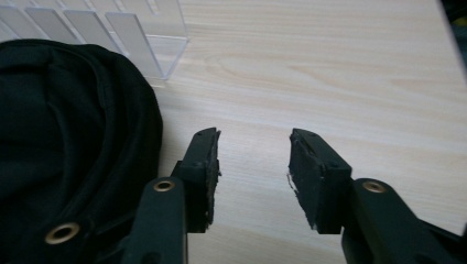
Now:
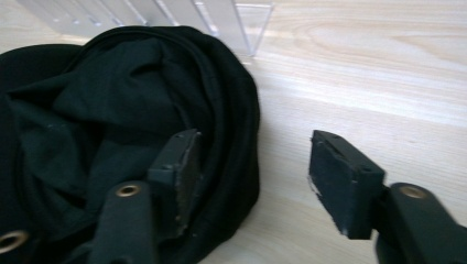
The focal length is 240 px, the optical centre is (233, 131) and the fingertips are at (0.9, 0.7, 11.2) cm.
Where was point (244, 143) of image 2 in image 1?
[132, 146]
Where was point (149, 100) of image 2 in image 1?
[16, 99]
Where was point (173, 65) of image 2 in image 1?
[62, 71]
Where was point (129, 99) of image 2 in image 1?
out of view
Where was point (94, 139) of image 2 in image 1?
out of view
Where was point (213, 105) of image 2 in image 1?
[105, 113]
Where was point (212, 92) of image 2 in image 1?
[104, 101]
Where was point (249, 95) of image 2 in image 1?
[144, 101]
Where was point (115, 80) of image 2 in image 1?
out of view
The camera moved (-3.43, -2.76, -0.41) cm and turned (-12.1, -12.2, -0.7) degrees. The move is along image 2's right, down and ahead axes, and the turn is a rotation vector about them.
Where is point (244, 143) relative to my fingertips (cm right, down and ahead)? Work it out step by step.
Same point in image 1: (132, 146)
Lens distortion: small
Corrected for the turn = (132, 146) rotated by (12.1, 12.2, 0.7) degrees = (188, 95)
Shift in x = 188 − 244 = -56 px
Pixels from centre = 188 − 233 = -45 px
Depth = (focal length × move right − pixels from centre × move ahead) / shift = (240 × (-3.43) − (-45) × (-0.41)) / (-56) = (-823.2 − 18.45) / (-56) = -841.65 / (-56) = 15.0 cm
Right of the camera = (x − centre x) × depth / focal length = (244 − 233) × 15.0 / 240 = 0.7 cm
Down from the camera = (y − centre y) × depth / focal length = (143 − 131) × 15.0 / 240 = 0.8 cm
From the fingertips = (right, down, depth) − fingertips = (0.7, 0.8, 15.0) − (0.9, 0.7, 11.2) = (-0.2, 0.1, 3.8) cm
Between the fingers? no
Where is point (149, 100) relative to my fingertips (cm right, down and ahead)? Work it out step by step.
Same point in image 1: (16, 99)
Lens distortion: small
Corrected for the turn = (16, 99) rotated by (12.1, 12.2, 0.7) degrees = (88, 52)
Shift in x = 88 − 149 = -61 px
Pixels from centre = 88 − 233 = -145 px
Depth = (focal length × move right − pixels from centre × move ahead) / shift = (240 × (-3.43) − (-145) × (-0.41)) / (-61) = (-823.2 − 59.45) / (-61) = -882.65 / (-61) = 14.5 cm
Right of the camera = (x − centre x) × depth / focal length = (149 − 233) × 14.5 / 240 = -5.1 cm
Down from the camera = (y − centre y) × depth / focal length = (100 − 131) × 14.5 / 240 = -1.9 cm
From the fingertips = (right, down, depth) − fingertips = (-5.1, -1.9, 14.5) − (0.9, 0.7, 11.2) = (-6.0, -2.6, 3.3) cm
Between the fingers? no
